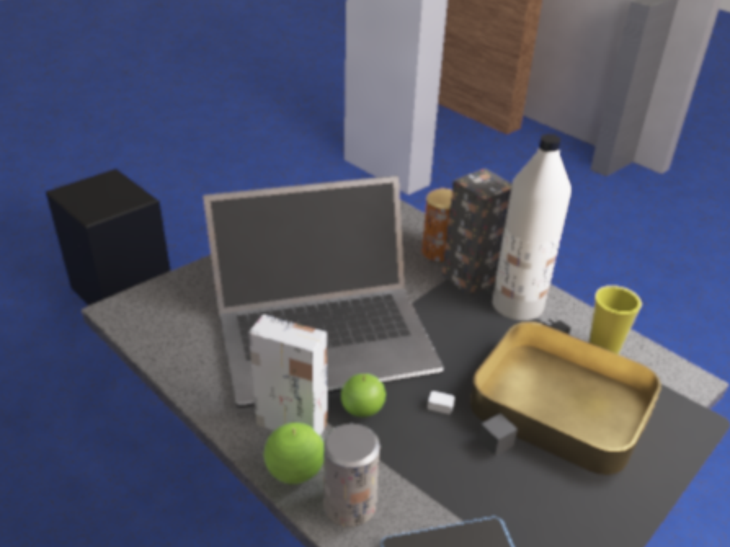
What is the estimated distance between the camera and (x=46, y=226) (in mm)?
2653

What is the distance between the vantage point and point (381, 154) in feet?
9.615

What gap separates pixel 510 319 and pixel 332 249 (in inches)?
12.66

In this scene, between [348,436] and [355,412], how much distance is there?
16.5 cm

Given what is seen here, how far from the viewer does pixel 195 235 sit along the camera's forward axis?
2633mm

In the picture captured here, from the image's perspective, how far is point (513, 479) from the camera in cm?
98.9

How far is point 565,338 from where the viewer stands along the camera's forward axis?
45.72 inches

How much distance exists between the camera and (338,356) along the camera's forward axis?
45.57 inches

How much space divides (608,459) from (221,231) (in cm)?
66.9

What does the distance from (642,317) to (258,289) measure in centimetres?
152.1

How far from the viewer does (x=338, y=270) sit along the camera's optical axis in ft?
4.154

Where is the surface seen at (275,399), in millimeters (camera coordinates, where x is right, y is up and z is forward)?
(-121, -169, 1009)

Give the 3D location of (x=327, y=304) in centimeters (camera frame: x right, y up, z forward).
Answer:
(-6.3, -5.2, 126.1)

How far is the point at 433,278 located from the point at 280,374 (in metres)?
0.458

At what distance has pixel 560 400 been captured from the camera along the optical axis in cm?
110.6

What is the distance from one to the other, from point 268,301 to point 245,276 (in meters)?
0.057

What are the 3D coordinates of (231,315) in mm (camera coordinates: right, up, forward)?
(-218, -69, 1230)

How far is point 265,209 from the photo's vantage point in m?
1.210
